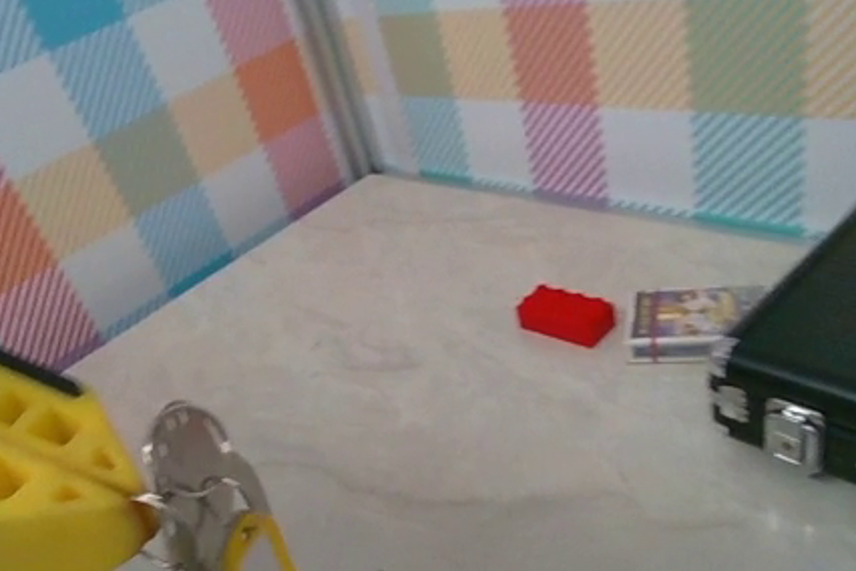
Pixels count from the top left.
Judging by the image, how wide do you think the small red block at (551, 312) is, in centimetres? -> That'd be about 3.5 cm.
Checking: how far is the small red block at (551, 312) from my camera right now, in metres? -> It's about 0.563 m away.
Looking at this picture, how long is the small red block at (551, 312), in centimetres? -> I'd put the small red block at (551, 312) at 6.8 cm.
